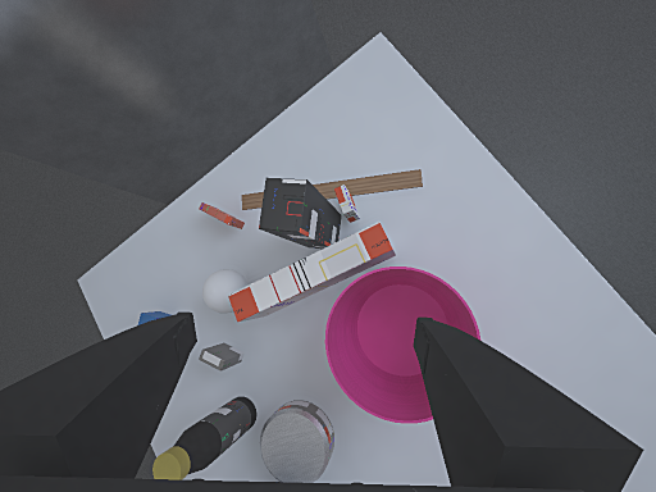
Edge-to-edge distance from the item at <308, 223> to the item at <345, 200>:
0.8 cm
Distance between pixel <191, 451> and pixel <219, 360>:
9.8 cm
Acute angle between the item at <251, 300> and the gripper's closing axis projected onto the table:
25 degrees
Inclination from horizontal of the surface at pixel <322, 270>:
0 degrees
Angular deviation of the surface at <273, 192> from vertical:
90 degrees
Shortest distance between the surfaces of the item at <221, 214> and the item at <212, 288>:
5.7 cm
